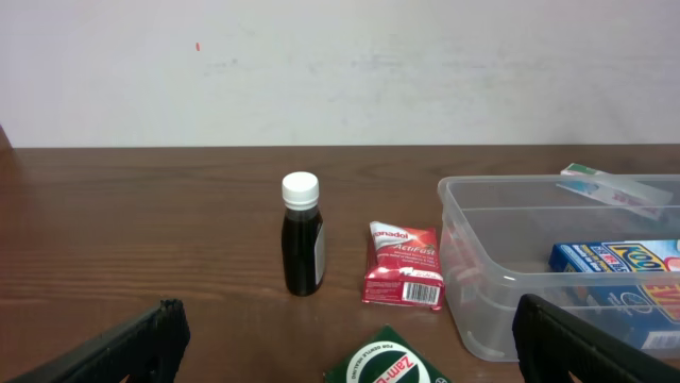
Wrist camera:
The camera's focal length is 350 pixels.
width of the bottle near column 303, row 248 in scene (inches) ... 1.4
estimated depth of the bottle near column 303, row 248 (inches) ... 11.5
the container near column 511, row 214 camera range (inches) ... 12.4
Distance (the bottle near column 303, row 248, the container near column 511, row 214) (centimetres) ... 19.1
